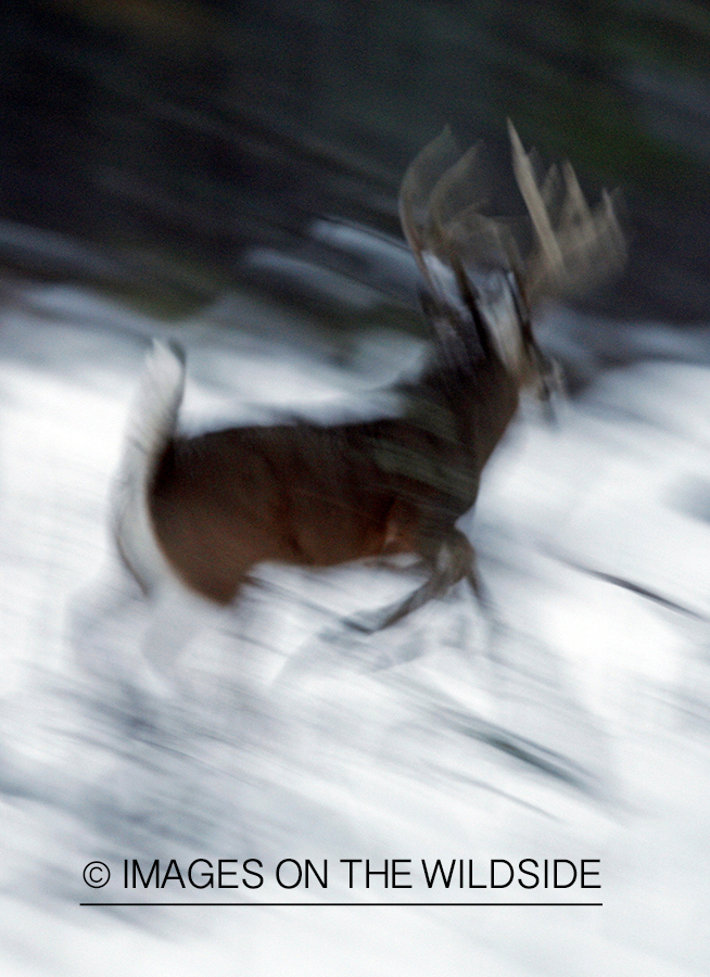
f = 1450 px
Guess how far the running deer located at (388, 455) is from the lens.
2.875 m
